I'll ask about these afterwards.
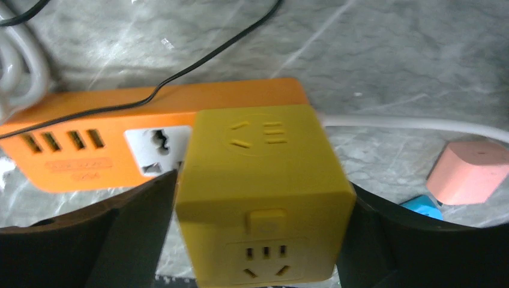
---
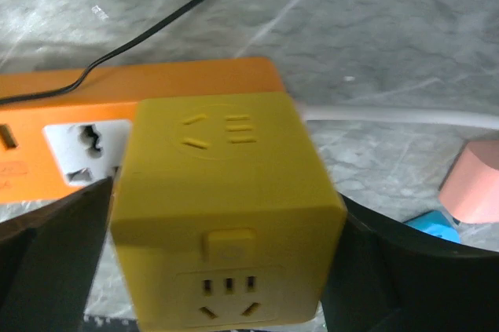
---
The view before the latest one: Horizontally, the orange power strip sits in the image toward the left.
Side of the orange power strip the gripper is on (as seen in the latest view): right
